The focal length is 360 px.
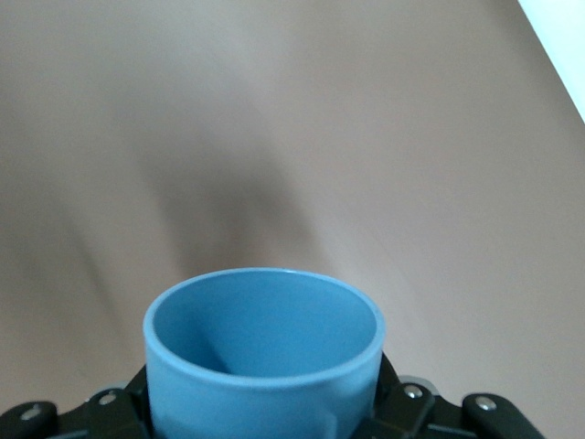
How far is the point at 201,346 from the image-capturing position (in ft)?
0.457

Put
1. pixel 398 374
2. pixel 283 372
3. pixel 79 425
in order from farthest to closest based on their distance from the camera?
pixel 398 374 → pixel 283 372 → pixel 79 425

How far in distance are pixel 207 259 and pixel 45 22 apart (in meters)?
0.250

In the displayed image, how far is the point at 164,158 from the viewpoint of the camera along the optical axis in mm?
302

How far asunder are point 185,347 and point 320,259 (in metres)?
0.178

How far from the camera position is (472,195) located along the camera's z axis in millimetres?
294

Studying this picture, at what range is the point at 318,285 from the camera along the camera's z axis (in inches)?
5.69

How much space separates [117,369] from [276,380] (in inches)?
10.60

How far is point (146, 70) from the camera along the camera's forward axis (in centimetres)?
30.4

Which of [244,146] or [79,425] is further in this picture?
[244,146]

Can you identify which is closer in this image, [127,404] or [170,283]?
[127,404]

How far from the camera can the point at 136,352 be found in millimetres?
295

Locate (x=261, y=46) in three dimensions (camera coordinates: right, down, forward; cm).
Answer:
(-2.8, -15.1, 30.3)

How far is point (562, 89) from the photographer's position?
0.972 feet

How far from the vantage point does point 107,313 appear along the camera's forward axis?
298 millimetres

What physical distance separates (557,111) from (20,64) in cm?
46.2

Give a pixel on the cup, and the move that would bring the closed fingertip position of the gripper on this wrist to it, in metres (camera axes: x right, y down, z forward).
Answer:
(263, 367), offset (-0.003, 0.003, -0.012)

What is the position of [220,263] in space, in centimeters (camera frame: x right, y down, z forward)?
(-6.2, 3.6, 29.8)
